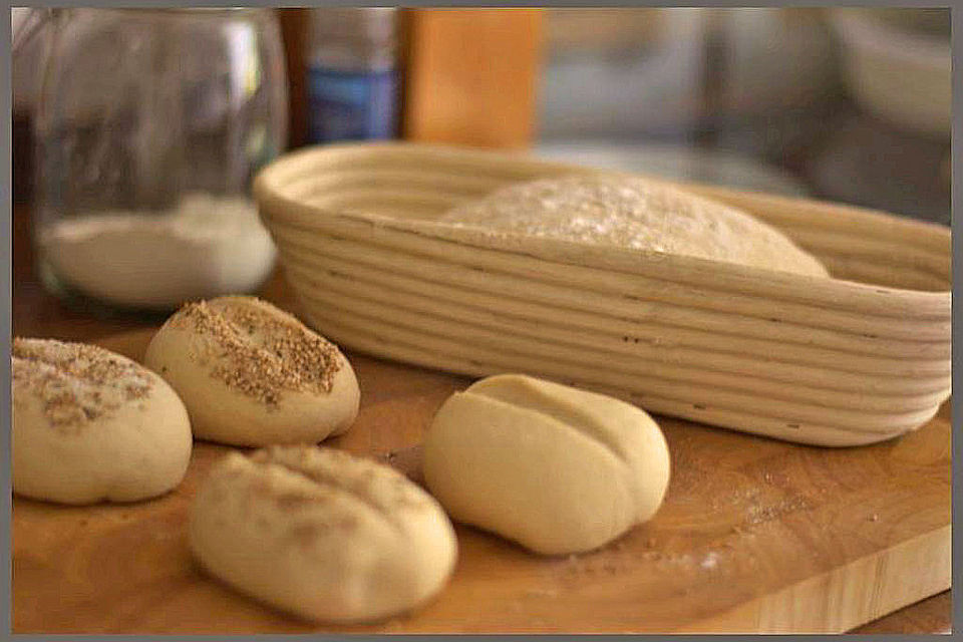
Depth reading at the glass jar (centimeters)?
113.4
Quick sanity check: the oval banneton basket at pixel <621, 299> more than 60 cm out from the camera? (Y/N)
Y
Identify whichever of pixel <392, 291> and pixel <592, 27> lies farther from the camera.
pixel <592, 27>
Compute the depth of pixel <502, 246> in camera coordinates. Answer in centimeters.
94.2
